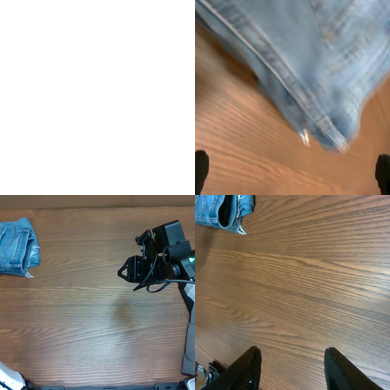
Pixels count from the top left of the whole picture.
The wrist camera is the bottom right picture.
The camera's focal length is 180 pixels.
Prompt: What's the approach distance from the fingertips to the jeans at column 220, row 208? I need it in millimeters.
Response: 390 mm

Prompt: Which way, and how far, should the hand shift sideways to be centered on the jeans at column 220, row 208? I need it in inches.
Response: 6.8 in to the left

